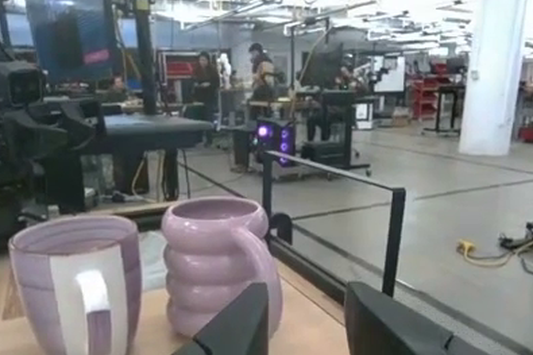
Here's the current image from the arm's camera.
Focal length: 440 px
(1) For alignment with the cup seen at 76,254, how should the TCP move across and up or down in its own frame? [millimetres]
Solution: 130 mm to the left, 61 mm down.
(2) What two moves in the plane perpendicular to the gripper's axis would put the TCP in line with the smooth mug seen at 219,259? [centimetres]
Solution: 4.5 cm to the left, 8.7 cm down.
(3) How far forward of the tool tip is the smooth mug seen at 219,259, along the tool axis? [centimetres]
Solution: ~20.5 cm.
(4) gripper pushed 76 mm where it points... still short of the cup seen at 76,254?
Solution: Yep.
